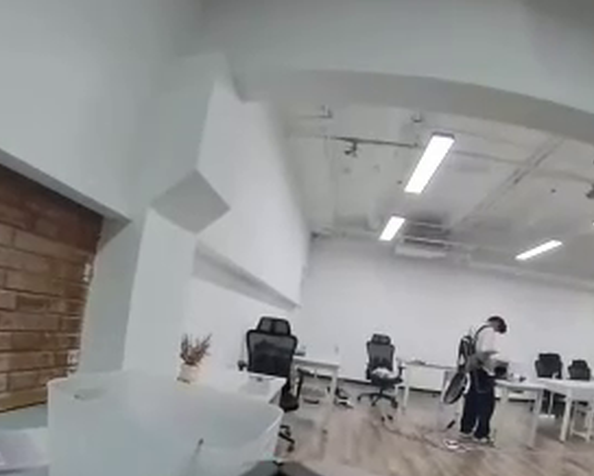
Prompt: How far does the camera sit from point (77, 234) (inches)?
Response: 38.6

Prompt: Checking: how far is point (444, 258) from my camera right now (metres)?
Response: 5.435

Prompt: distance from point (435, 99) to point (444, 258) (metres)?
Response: 4.617

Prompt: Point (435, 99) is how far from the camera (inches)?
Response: 52.7

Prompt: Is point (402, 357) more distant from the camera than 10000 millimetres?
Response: no

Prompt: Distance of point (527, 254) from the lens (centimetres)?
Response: 500.7

